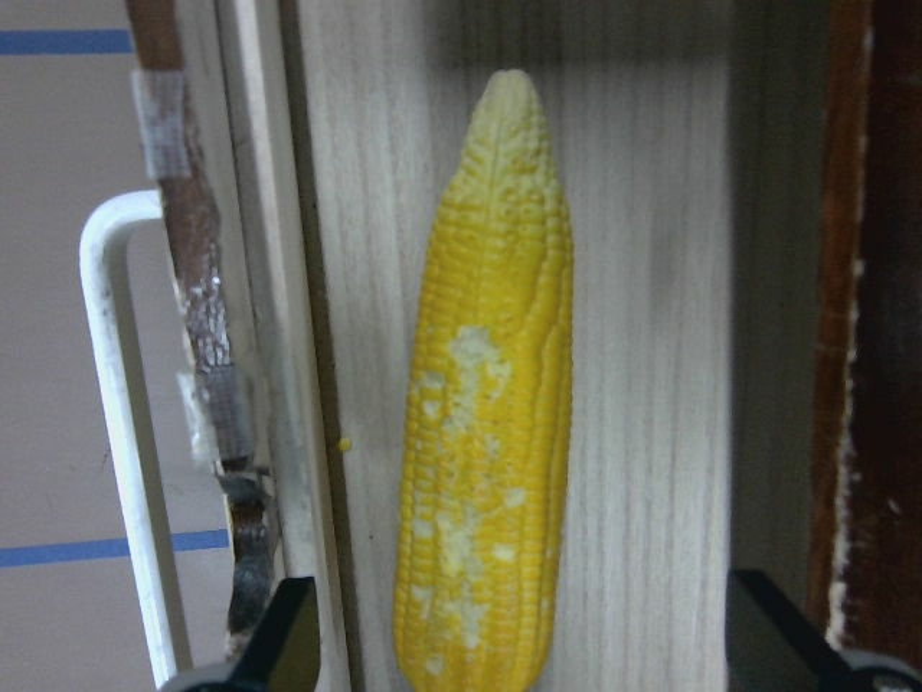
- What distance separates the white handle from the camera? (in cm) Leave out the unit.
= 17.1
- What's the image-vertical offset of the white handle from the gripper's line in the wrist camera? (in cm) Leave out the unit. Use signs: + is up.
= 9.0
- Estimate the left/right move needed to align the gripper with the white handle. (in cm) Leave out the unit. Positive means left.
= 10.0
